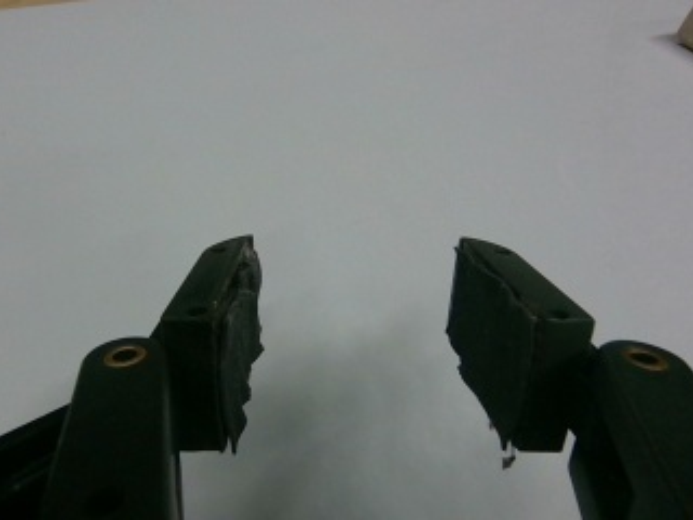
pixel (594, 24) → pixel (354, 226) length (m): 0.31
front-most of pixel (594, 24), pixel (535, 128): pixel (535, 128)
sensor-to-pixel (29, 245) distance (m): 0.17
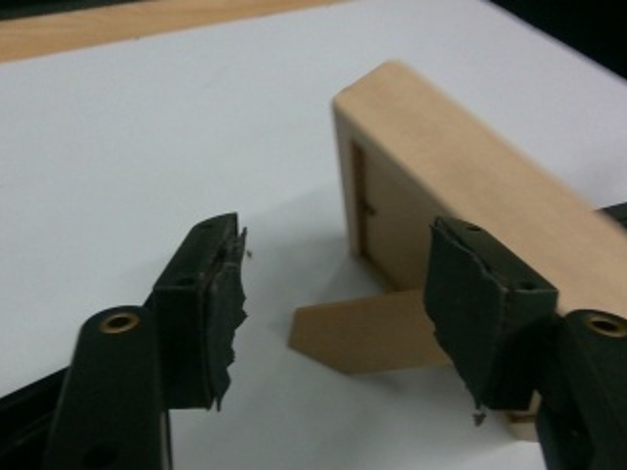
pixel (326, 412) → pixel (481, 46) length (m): 0.41
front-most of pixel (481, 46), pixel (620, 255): pixel (620, 255)
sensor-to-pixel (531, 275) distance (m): 0.08
